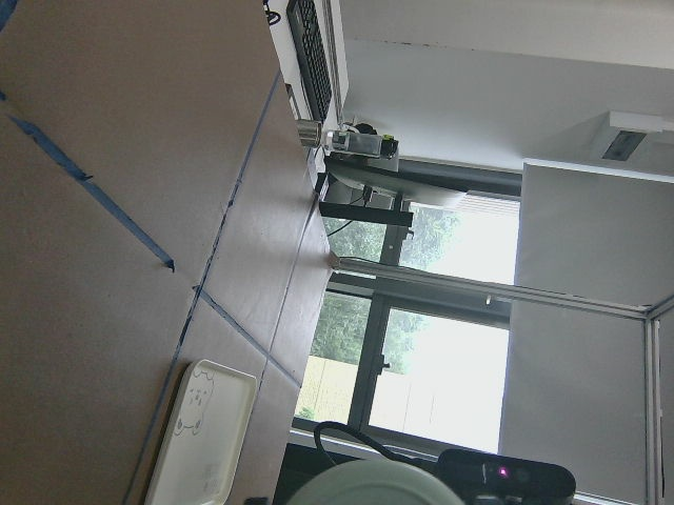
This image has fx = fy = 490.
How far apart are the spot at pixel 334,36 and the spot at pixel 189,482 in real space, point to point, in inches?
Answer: approx. 48.9 in
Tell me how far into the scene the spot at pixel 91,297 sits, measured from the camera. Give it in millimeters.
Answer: approx. 440 mm
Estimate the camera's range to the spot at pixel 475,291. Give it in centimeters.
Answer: approx. 148.0 cm
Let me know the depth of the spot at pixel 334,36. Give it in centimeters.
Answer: approx. 144.8 cm
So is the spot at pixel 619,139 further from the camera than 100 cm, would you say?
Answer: yes
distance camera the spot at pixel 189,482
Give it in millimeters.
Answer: approx. 716 mm
